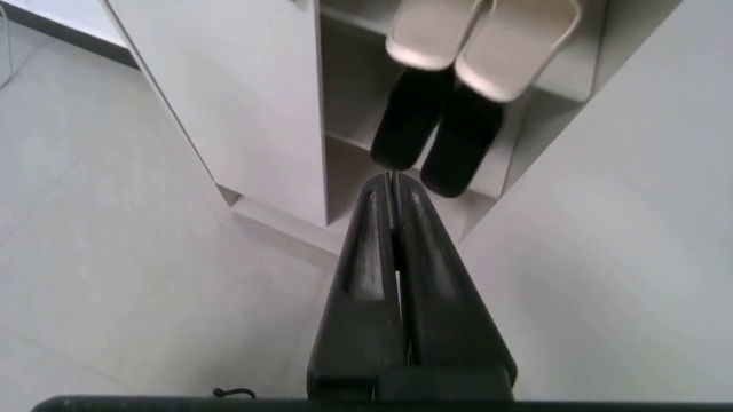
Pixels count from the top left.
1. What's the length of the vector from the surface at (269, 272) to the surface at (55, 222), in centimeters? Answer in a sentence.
The distance separating the surface at (269, 272) and the surface at (55, 222) is roughly 55.7 centimetres.
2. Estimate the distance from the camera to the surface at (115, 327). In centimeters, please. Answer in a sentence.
The photo places the surface at (115, 327) at a depth of 81.0 centimetres.
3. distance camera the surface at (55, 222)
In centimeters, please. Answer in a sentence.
By my estimate, the surface at (55, 222) is 91.3 centimetres from the camera.
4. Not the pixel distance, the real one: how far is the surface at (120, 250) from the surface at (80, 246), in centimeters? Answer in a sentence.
The distance from the surface at (120, 250) to the surface at (80, 246) is 9.9 centimetres.
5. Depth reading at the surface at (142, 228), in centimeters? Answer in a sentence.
From where the picture was taken, the surface at (142, 228) is about 90.8 centimetres away.
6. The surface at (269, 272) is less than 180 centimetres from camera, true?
Yes.
